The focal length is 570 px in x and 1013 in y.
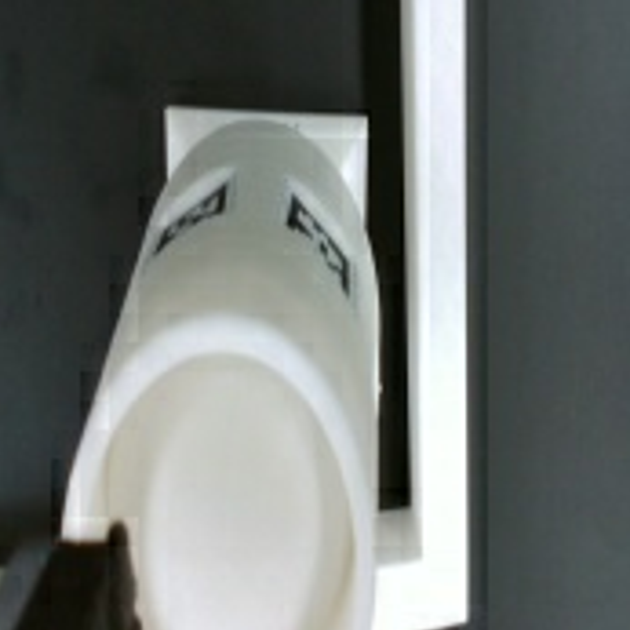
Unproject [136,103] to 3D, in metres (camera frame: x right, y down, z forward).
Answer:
(-0.077, -0.052, 0.253)

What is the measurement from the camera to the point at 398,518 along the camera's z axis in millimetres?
273

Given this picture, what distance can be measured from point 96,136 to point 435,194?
5.76 inches

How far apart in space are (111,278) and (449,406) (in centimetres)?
15.2

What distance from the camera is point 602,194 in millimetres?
262

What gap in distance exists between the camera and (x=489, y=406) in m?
0.275

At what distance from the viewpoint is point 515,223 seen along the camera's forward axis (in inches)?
10.36

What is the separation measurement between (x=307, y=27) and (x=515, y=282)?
117 mm

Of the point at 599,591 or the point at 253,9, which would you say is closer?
the point at 253,9

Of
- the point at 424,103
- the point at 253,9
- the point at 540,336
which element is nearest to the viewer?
the point at 424,103

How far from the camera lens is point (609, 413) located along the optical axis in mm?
277

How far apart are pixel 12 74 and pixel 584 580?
0.979 feet

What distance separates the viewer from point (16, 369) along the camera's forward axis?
0.267 m

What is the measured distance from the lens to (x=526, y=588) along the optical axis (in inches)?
11.34

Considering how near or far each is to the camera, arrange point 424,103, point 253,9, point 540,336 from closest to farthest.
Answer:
point 424,103, point 253,9, point 540,336

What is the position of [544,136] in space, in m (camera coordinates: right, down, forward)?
(0.105, -0.046, 0.258)

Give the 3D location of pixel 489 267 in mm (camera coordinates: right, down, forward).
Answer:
(82, -12, 266)

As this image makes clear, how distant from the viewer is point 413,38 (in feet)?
0.729

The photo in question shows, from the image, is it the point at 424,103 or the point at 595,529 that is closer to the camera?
the point at 424,103

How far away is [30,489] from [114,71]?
115mm

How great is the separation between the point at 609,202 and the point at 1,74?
27.2cm

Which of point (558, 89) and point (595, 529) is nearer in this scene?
point (558, 89)

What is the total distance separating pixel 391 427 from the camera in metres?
0.274
